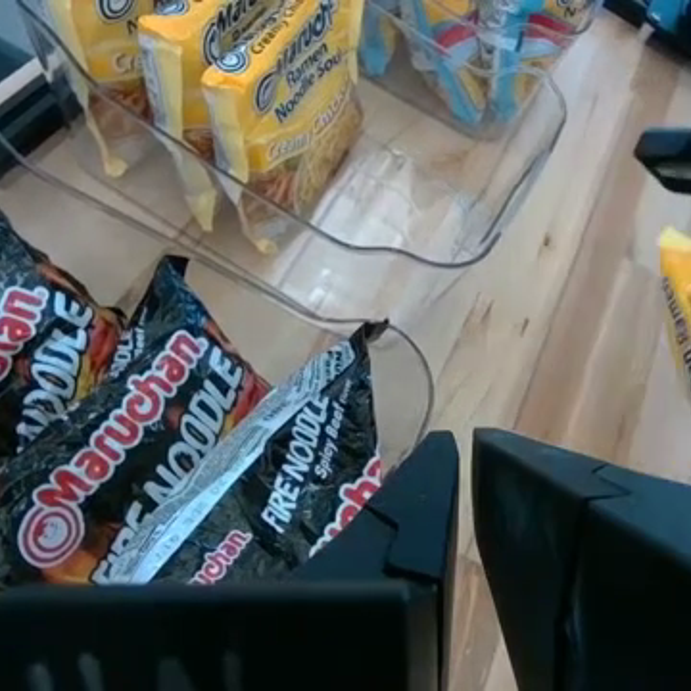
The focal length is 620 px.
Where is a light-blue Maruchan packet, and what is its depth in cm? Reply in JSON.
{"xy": [444, 47], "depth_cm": 44.3}
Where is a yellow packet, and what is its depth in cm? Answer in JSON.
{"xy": [281, 79], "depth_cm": 30.9}
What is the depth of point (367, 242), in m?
0.406
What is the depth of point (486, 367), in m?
0.391
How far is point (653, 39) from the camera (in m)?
0.630
